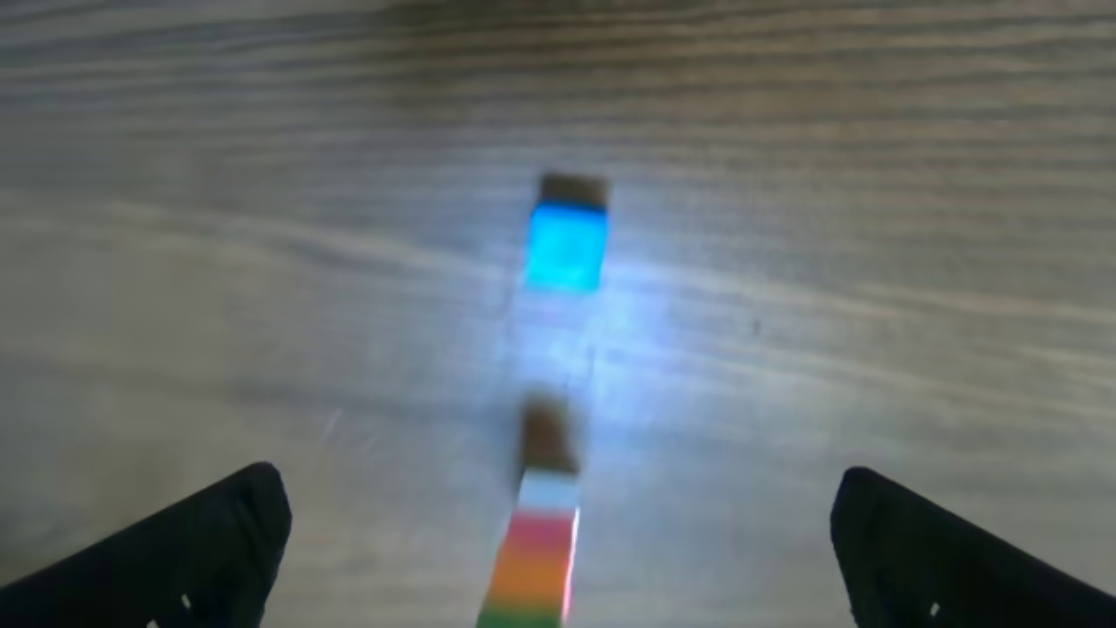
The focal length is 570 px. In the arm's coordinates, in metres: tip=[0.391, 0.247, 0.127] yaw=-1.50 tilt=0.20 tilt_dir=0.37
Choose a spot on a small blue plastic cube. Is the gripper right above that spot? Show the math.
Small blue plastic cube: at (567, 225)
Spot straight below the gripper: (583, 291)
Error right in the picture ~ -0.006 m
Error up in the picture ~ 0.029 m
Picture right, in the arm's axes = (cos(yaw), sin(yaw)) = (cos(-1.50), sin(-1.50)) = (0.071, -0.997)
Picture up, in the arm's axes = (-sin(yaw), cos(yaw)) = (0.997, 0.071)
Move = error right * picture right + error up * picture up = -0.006 * (0.071, -0.997) + 0.029 * (0.997, 0.071) = (0.028, 0.008) m
Goal = tip + move = (0.391, 0.247) + (0.028, 0.008) = (0.419, 0.255) m
Length of the move = sqrt(0.028**2 + 0.008**2) = 0.029 m
Lined up (within 0.02 m)? 0.029 >= 0.02, so no
